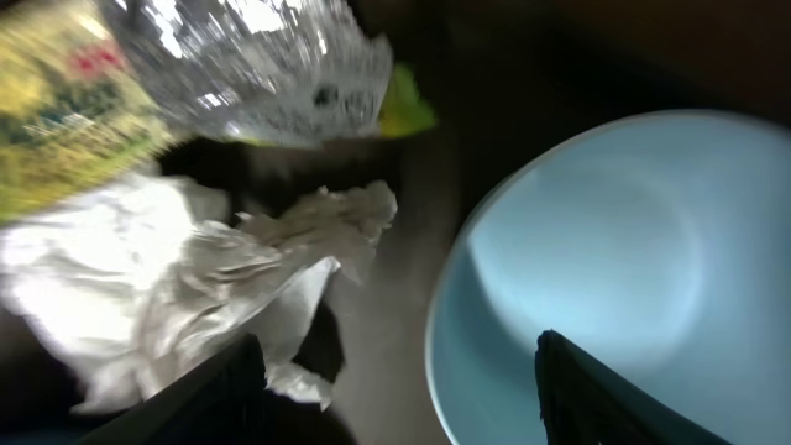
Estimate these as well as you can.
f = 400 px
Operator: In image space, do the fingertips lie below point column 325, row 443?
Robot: No.
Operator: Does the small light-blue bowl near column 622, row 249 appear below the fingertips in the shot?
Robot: No.
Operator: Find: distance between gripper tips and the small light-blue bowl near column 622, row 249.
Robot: 10.6 centimeters in a straight line.
